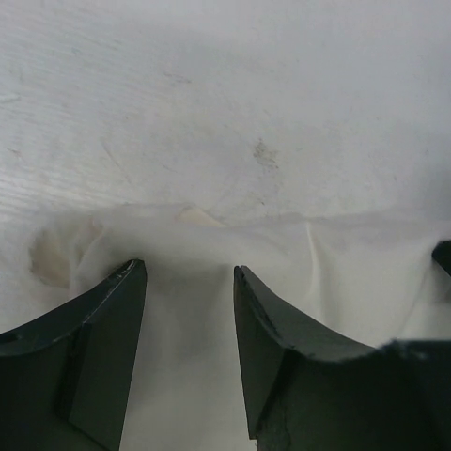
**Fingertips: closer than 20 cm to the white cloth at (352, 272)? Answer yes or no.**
yes

